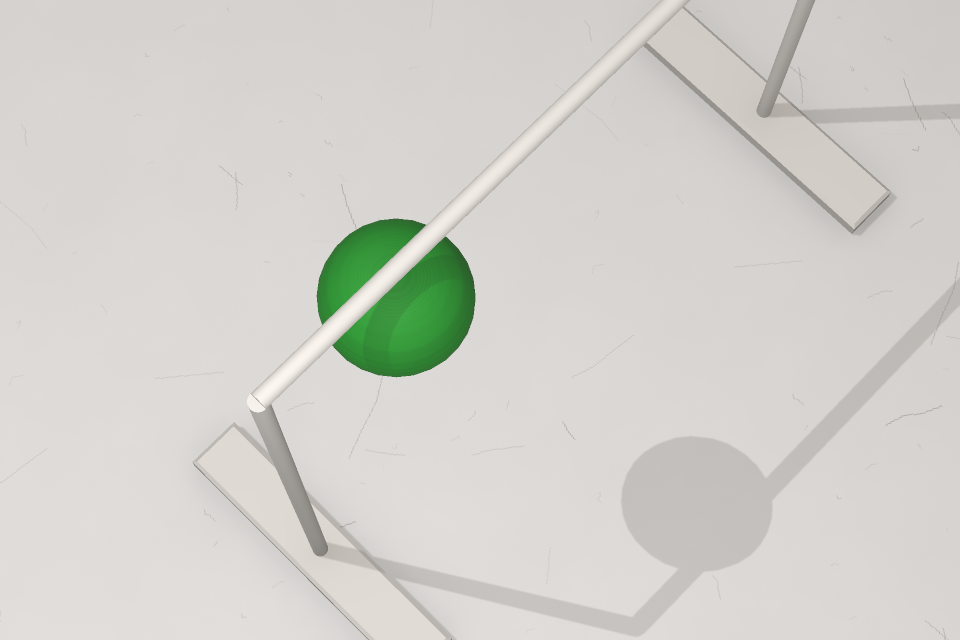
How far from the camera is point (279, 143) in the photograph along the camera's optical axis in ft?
3.768

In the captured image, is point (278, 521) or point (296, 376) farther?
point (278, 521)

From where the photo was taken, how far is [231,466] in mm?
1089

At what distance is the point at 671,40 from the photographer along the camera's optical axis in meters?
1.153

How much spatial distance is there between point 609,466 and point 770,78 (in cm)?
21.9

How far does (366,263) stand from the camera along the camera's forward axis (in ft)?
2.567

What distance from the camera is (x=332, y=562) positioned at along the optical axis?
107.6 cm

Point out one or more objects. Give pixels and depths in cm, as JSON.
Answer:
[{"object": "ball", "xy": [408, 309], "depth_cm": 77.9}]

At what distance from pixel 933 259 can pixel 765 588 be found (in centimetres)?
20.2

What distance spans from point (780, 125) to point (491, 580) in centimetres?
29.2

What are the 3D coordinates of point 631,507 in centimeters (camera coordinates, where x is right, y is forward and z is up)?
(7.9, 109.7, -9.8)

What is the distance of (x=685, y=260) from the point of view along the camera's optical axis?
1.132m

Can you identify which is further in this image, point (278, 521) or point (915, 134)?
point (915, 134)

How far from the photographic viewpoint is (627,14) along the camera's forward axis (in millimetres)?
1170

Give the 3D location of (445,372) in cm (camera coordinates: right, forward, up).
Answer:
(-1.8, 111.5, -2.8)

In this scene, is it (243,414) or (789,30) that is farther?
(243,414)

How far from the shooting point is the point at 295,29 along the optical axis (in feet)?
3.825

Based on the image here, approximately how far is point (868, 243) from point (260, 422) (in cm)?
47.4
